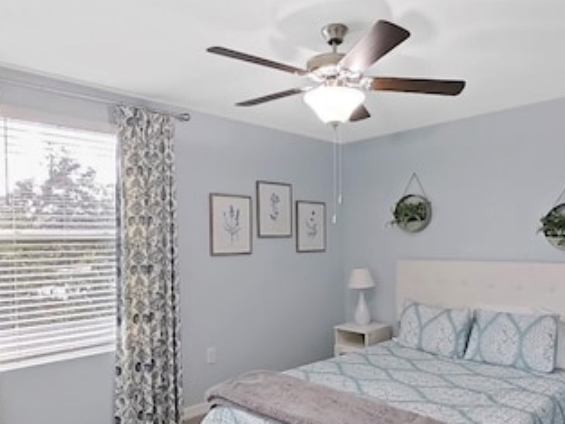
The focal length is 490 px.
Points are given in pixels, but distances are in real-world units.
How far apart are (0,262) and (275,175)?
2.33 metres

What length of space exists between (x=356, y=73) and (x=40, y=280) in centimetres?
239

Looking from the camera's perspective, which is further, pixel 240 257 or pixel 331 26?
pixel 240 257

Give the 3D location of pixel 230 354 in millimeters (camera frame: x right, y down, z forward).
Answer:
(-431, 1240, 4168)

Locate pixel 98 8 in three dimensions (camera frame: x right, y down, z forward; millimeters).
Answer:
(-826, -923, 2392)

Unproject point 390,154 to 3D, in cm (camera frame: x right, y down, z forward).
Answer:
(109, -56, 479)

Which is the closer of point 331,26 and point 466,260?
point 331,26

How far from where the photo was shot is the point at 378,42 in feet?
6.38

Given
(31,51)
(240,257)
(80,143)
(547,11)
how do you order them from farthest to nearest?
(240,257)
(80,143)
(31,51)
(547,11)

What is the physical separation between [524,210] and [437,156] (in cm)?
95

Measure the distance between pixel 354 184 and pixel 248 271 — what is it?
5.04 ft

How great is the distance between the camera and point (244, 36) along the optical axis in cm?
263

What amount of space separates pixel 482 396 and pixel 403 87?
1.84 m

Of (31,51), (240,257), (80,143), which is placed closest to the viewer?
(31,51)

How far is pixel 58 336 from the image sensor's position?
330 centimetres

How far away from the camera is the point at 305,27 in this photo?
2.47 m

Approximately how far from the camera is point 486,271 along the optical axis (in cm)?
389

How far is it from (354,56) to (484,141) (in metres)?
2.40

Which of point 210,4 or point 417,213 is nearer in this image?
point 210,4

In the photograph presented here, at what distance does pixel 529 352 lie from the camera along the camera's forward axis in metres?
3.17

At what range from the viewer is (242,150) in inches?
173

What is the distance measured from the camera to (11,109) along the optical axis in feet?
10.4

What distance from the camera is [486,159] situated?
13.2 feet
